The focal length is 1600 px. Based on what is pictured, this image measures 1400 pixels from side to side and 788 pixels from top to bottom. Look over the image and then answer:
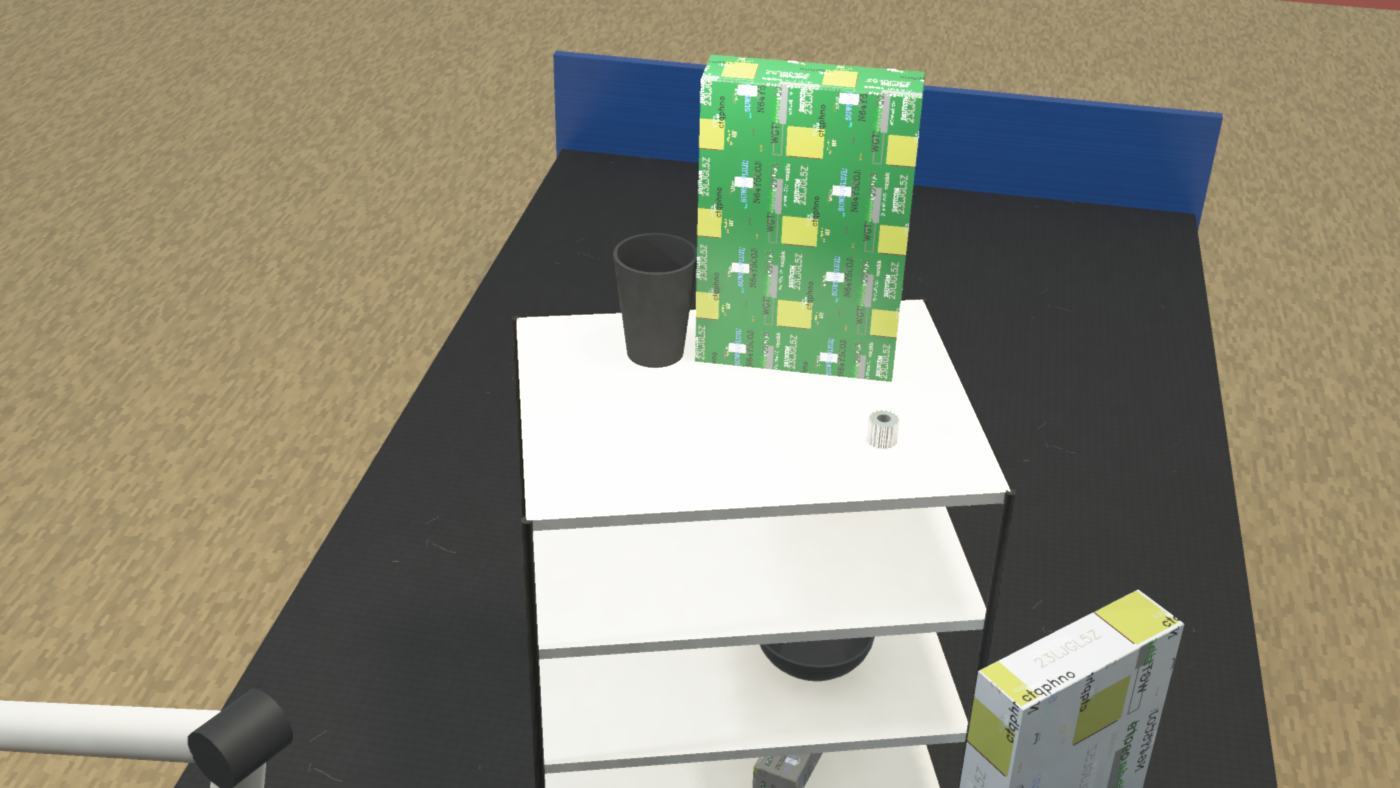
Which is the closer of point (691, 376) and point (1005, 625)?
point (691, 376)

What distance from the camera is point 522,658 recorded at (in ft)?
5.83

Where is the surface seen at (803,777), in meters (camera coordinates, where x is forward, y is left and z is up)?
(1.598, -0.103, -0.383)

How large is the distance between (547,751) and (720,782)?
0.23m

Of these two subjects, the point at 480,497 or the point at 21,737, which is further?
the point at 480,497

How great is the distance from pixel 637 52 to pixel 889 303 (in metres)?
3.69

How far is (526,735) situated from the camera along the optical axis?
168.0 centimetres

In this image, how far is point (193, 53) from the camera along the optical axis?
16.016 ft

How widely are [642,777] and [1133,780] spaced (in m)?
0.48

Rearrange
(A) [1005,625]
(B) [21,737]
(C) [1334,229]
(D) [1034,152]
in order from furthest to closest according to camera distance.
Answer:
1. (C) [1334,229]
2. (D) [1034,152]
3. (A) [1005,625]
4. (B) [21,737]

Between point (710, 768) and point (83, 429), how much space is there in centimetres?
207.9

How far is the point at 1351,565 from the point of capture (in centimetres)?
297.9

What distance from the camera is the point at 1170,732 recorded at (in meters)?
1.70

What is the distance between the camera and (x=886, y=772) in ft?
5.35

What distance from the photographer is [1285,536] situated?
3.05m

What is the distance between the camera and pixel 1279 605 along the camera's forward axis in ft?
9.45

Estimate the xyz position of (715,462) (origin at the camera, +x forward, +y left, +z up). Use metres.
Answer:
(1.355, -0.013, -0.058)
